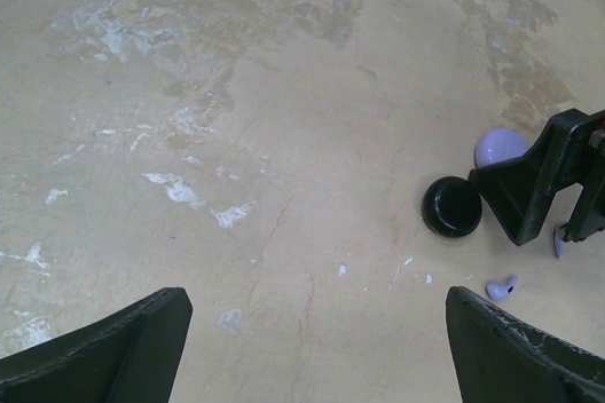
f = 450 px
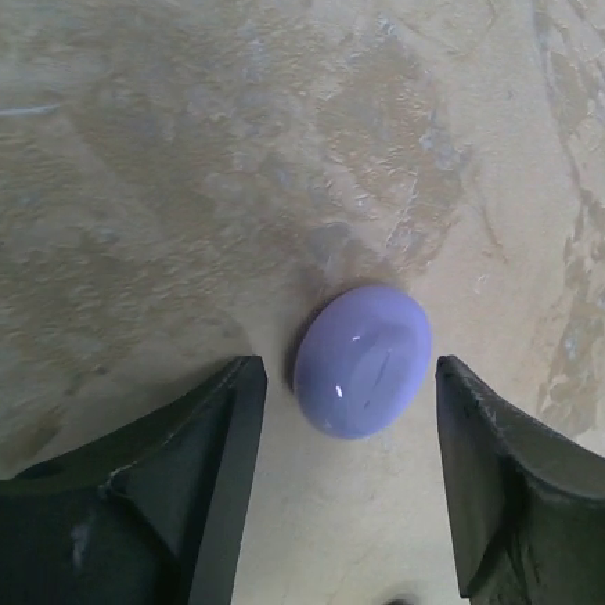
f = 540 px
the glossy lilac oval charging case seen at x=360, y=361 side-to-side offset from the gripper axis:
right 0.4 cm
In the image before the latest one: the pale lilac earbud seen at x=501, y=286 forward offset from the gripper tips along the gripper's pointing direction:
12.0 cm
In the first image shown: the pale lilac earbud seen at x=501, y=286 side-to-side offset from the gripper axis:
right 14.0 cm
